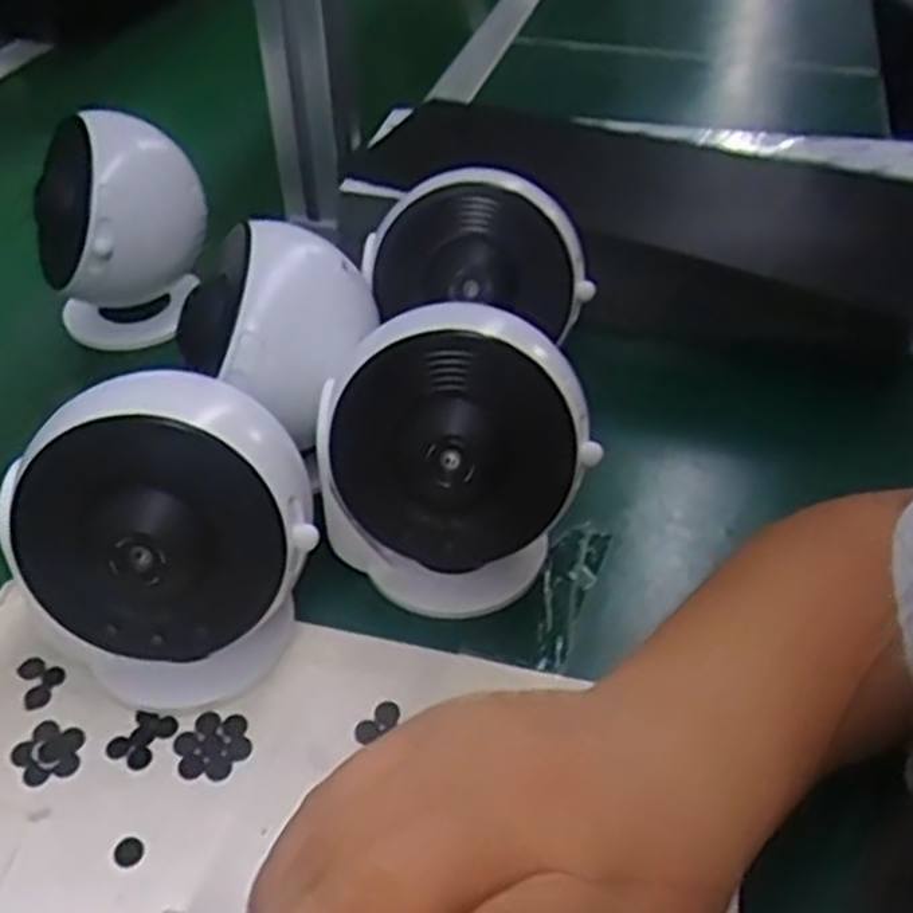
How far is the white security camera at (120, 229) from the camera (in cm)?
55.3
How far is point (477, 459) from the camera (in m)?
0.363
